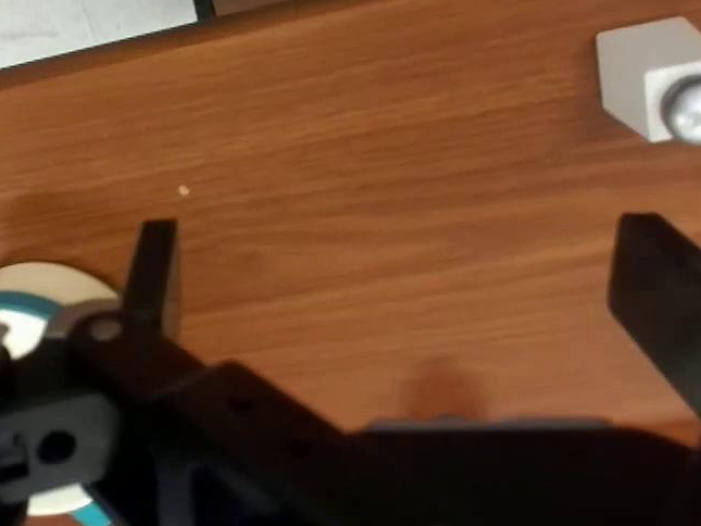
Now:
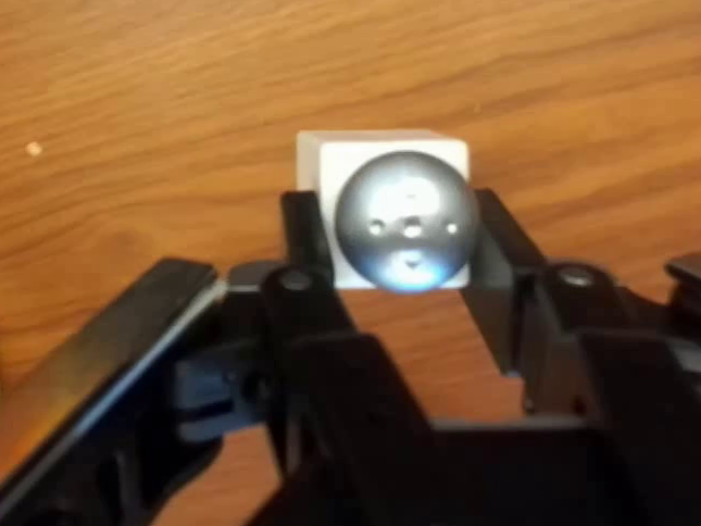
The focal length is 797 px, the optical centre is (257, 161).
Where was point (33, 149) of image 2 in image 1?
[182, 190]
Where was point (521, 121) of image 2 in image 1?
[560, 201]
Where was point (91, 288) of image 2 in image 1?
[224, 289]
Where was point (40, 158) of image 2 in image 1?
[188, 197]
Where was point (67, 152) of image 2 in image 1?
[209, 195]
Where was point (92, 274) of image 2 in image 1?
[225, 279]
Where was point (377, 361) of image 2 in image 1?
on the gripper
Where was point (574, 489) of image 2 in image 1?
on the gripper
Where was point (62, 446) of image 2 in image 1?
on the gripper
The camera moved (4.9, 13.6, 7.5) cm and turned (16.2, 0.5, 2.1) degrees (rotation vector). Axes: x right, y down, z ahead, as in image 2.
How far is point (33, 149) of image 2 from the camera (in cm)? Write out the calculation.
Match in image 1: (182, 190)
Lens distortion: small
Without the rotation = (182, 190) rotated by (-16.2, -0.5, -2.1) degrees = (176, 428)
Disparity in y = 428 - 149 = 279 px
Pixels from centre = 428 - 161 = 267 px
Depth = (focal length * move down - pixels from centre * move ahead) / disparity = (797 * 13.6 - 267 * 7.5) / 279 = (10839.2 - 2002.5) / 279 = 8836.7 / 279 = 31.7 cm
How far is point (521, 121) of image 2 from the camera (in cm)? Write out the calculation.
Match in image 1: (560, 201)
Lens distortion: small
Without the rotation = (560, 201) rotated by (-16.2, -0.5, -2.1) degrees = (574, 424)
Disparity in y = 424 - 121 = 303 px
Pixels from centre = 424 - 161 = 263 px
Depth = (focal length * move down - pixels from centre * move ahead) / disparity = (797 * 13.6 - 263 * 7.5) / 303 = (10839.2 - 1972.5) / 303 = 8866.7 / 303 = 29.3 cm
